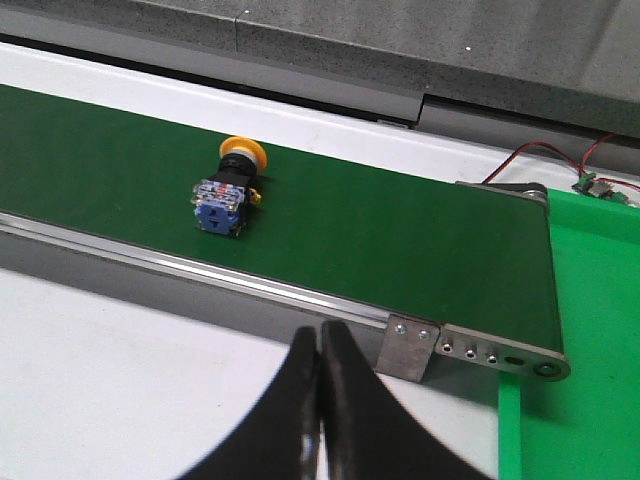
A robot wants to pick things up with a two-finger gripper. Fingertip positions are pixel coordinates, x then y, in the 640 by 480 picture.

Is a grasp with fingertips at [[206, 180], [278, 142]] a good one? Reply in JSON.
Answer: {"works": false, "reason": "slips"}

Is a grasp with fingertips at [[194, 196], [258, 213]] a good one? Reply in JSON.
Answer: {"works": true}

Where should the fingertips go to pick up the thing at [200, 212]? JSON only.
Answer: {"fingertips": [[183, 188], [280, 203]]}

